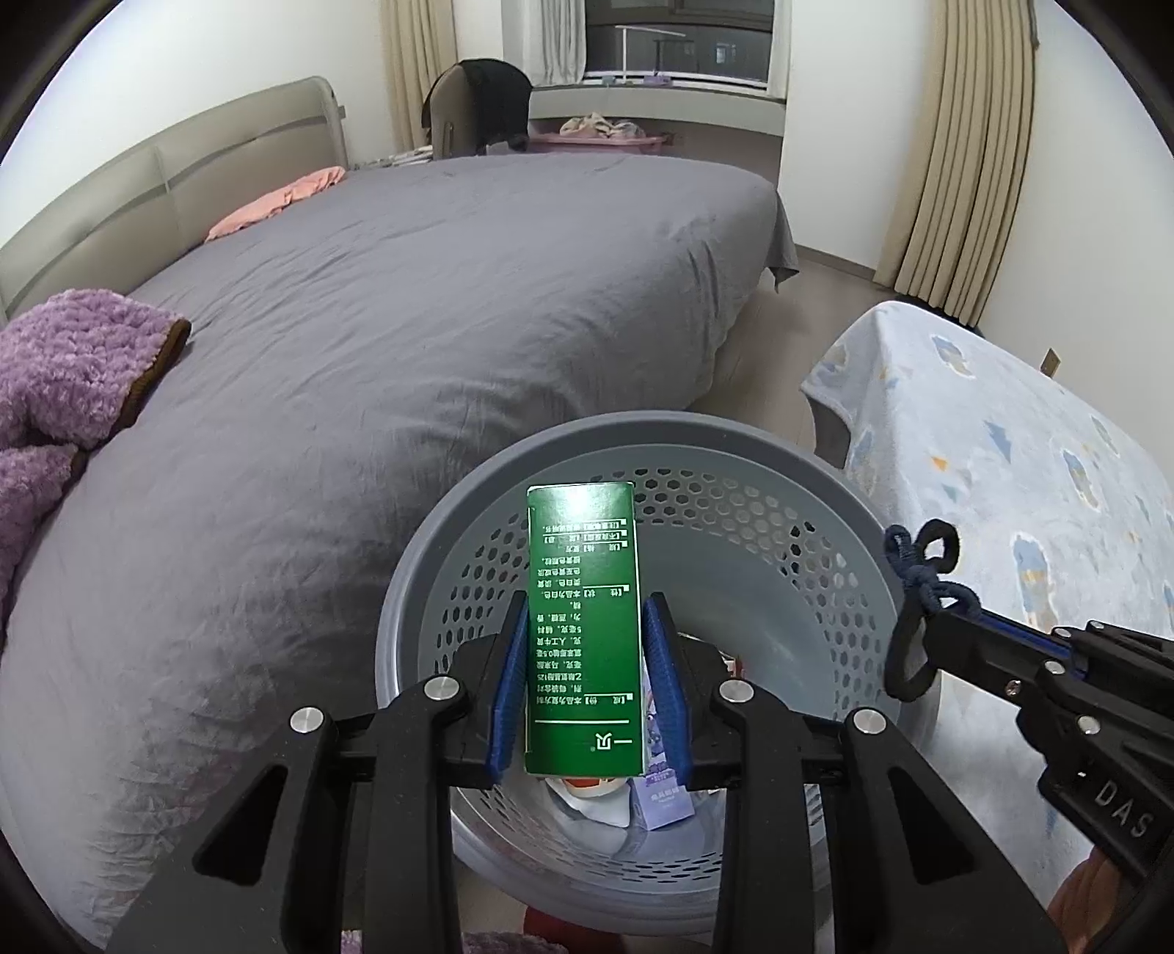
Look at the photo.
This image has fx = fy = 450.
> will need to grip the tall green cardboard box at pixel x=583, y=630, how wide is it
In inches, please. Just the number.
1.1
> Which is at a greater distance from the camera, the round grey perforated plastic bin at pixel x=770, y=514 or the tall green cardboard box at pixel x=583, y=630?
round grey perforated plastic bin
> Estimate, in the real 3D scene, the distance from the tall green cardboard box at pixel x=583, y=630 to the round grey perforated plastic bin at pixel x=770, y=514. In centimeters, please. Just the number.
20.5
